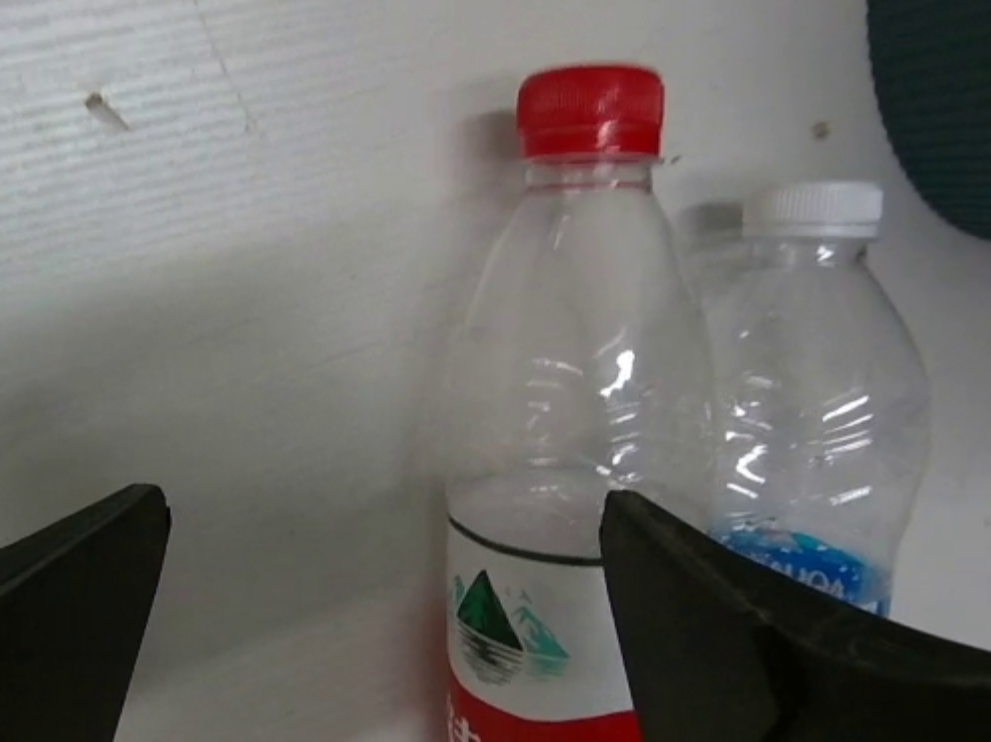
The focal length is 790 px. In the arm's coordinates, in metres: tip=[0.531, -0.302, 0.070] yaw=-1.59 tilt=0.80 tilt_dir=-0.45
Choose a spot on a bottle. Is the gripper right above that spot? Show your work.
Bottle: pixel (579, 375)
Going straight down, the gripper lands at: (308, 453)
Gap right in the image ≈ 0.052 m
Gap up in the image ≈ 0.022 m
Image right, in the arm's axes = (cos(yaw), sin(yaw)) = (cos(-1.59), sin(-1.59)) = (-0.019, -1.000)
Image up, in the arm's axes = (-sin(yaw), cos(yaw)) = (1.000, -0.019)
Move = gap right · image right + gap up · image up = 0.052 · (-0.019, -1.000) + 0.022 · (1.000, -0.019) = (0.021, -0.052) m
Target = tip + move = (0.531, -0.302) + (0.021, -0.052) = (0.552, -0.354) m
Length of the move = √(0.021² + (-0.052)²) = 0.056 m
Lined up (within 0.02 m)? 0.056 ≥ 0.02, so no
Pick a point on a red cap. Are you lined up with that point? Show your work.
Red cap: pixel (597, 109)
Going straight down, the gripper lands at: (308, 453)
Gap right in the image ≈ 0.049 m
Gap up in the image ≈ 0.077 m
Image right, in the arm's axes = (cos(yaw), sin(yaw)) = (cos(-1.59), sin(-1.59)) = (-0.019, -1.000)
Image up, in the arm's axes = (-sin(yaw), cos(yaw)) = (1.000, -0.019)
Move = gap right · image right + gap up · image up = 0.049 · (-0.019, -1.000) + 0.077 · (1.000, -0.019) = (0.076, -0.050) m
Target = tip + move = (0.531, -0.302) + (0.076, -0.050) = (0.607, -0.352) m
Length of the move = √(0.076² + (-0.050)²) = 0.091 m
Lined up (within 0.02 m)? 0.091 ≥ 0.02, so no
